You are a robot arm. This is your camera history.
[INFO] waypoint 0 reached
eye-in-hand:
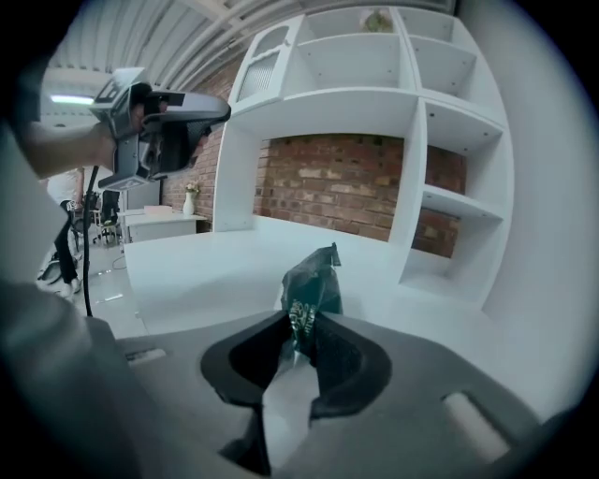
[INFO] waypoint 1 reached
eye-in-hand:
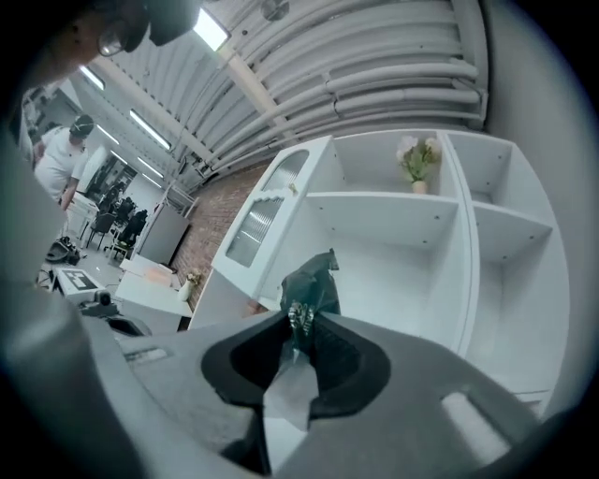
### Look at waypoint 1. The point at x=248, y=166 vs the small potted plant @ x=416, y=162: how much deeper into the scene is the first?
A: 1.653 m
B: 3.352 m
A

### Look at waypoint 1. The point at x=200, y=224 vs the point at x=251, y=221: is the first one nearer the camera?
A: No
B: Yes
A

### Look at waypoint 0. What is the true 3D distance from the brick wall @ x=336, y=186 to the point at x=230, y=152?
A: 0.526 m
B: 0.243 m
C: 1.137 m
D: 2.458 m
A

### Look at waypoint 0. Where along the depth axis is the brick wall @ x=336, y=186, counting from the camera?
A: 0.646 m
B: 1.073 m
A

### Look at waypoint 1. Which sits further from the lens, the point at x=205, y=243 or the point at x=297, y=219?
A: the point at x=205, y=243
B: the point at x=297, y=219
A

